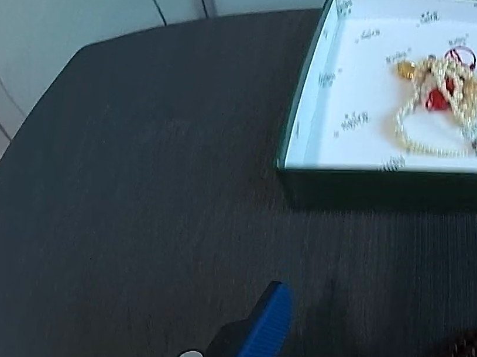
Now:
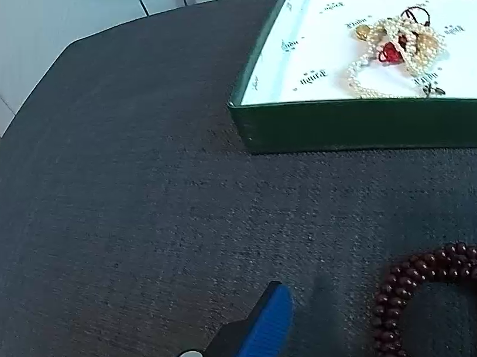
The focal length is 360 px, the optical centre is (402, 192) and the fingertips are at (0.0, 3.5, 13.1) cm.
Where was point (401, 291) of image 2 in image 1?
out of view
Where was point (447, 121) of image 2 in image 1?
out of view
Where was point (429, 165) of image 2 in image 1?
out of view
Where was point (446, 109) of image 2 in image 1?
out of view
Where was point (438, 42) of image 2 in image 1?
out of view
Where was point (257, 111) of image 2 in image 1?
[305, 174]
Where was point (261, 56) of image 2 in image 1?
[301, 97]
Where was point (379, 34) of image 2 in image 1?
[423, 75]
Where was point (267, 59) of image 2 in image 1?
[306, 97]
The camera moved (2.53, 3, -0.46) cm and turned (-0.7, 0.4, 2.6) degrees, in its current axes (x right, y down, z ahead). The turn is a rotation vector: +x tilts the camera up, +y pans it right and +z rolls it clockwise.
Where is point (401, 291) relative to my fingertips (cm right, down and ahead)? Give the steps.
Same point in image 1: out of view, so can't triangulate
Depth ≈ 13.8 cm
Right of the camera = (x - centre x) × depth / focal length = (401 - 402) × 13.8 / 360 = 0.0 cm
Down from the camera = (y - centre y) × depth / focal length = (291 - 192) × 13.8 / 360 = 3.8 cm
Offset = (right, down, depth) - fingertips = (0.0, 3.8, 13.8) - (0.0, 3.5, 13.1) = (0.0, 0.3, 0.7) cm
Is that point where the fingertips would close? maybe
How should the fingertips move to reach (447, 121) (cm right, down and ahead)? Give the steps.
Same point in image 1: out of view, so can't triangulate
Depth ≈ 17.1 cm
Right of the camera = (x - centre x) × depth / focal length = (447 - 402) × 17.1 / 360 = 2.1 cm
Down from the camera = (y - centre y) × depth / focal length = (121 - 192) × 17.1 / 360 = -3.4 cm
Offset = (right, down, depth) - fingertips = (2.1, -3.4, 17.1) - (0.0, 3.5, 13.1) = (2.1, -6.9, 4.0) cm
Is that point where the fingertips would close? no
